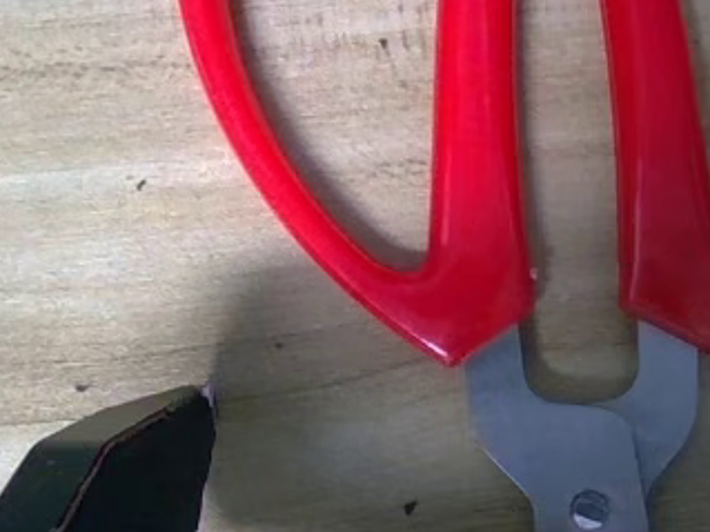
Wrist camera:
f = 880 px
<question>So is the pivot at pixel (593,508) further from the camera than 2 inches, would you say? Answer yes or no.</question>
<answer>Yes</answer>
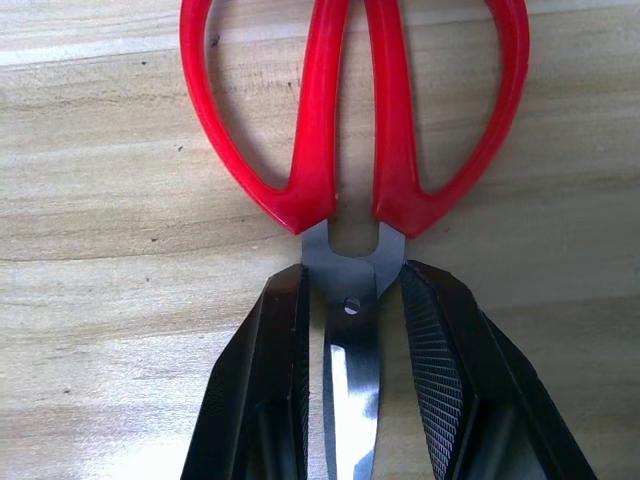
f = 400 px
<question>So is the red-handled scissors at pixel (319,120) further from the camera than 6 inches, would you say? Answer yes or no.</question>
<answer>No</answer>
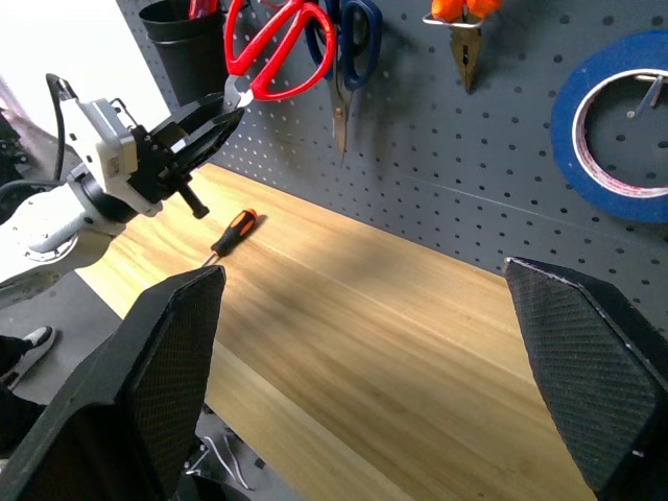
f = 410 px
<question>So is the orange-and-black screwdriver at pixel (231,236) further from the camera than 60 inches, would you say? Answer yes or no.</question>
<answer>No</answer>
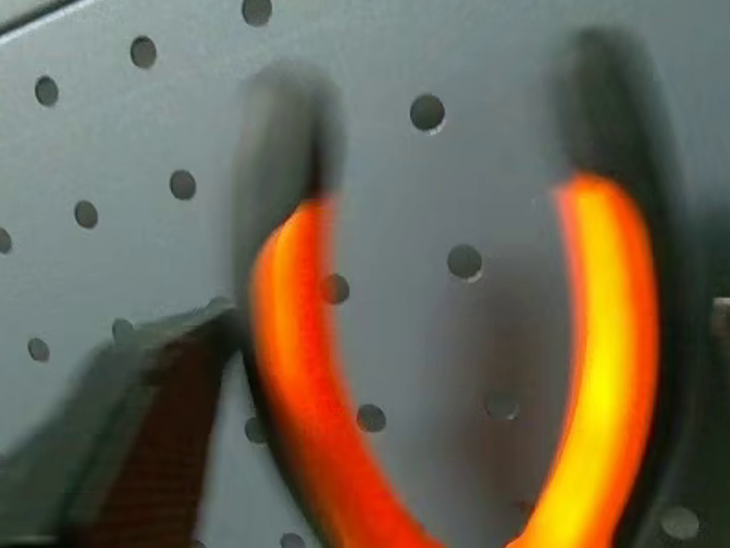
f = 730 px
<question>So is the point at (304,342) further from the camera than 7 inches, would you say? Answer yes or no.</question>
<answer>No</answer>
